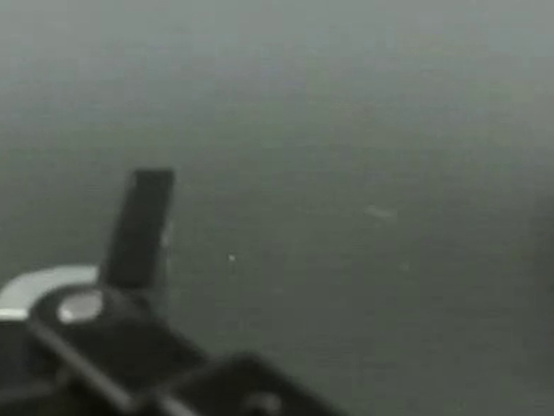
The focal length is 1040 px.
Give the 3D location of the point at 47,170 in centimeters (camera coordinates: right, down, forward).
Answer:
(-7.5, -1.3, 34.2)

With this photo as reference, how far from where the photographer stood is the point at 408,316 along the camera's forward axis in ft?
1.207

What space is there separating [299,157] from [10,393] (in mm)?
237

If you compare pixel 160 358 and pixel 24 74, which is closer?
pixel 160 358

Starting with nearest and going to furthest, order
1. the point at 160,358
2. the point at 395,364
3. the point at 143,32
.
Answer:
the point at 160,358, the point at 143,32, the point at 395,364

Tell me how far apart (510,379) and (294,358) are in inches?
3.06

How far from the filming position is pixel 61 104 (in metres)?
0.335

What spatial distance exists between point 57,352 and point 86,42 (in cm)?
23.2

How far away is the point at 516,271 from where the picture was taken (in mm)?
365

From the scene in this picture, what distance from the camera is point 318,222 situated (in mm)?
353

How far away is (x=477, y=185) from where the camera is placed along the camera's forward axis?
1.157ft

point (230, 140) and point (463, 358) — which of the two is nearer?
point (230, 140)

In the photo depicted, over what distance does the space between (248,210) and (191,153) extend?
2.7 centimetres

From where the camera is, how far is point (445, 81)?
0.340m

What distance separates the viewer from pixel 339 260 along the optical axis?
1.177ft

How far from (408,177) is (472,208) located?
0.082 feet

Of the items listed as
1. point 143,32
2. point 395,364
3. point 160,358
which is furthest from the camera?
point 395,364

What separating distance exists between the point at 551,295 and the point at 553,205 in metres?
0.033

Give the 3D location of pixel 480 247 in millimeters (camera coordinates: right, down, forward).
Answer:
(69, 13, 361)

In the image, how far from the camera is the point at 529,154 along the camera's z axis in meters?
0.350

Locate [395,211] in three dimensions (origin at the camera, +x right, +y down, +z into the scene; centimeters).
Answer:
(4.0, 0.1, 35.4)

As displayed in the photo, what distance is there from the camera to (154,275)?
0.132 m
